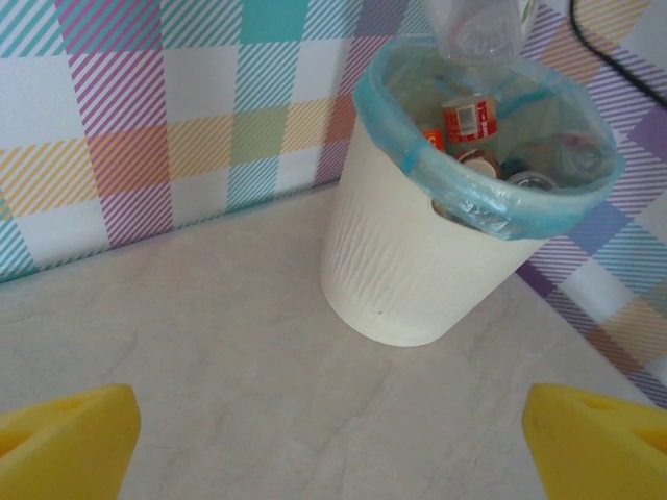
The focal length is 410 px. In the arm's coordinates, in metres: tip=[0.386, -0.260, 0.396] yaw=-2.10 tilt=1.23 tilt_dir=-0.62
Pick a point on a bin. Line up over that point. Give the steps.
Bin: at (406, 281)
Where the gripper would land: below the picture
Offset right in the picture ≈ 0.143 m
Offset up in the picture ≈ 0.243 m
Picture right, in the arm's axes = (cos(yaw), sin(yaw)) = (cos(-2.10), sin(-2.10)) = (-0.505, -0.863)
Picture up, in the arm's axes = (-sin(yaw), cos(yaw)) = (0.863, -0.505)
Move = offset right × picture right + offset up × picture up = 0.143 × (-0.505, -0.863) + 0.243 × (0.863, -0.505) = (0.137, -0.246) m
Goal = tip + move = (0.386, -0.260) + (0.137, -0.246) = (0.523, -0.506) m
Length of the move = √(0.137² + (-0.246)²) = 0.282 m
Lined up before the move (within 0.02 m)? 0.282 ≥ 0.02, so no
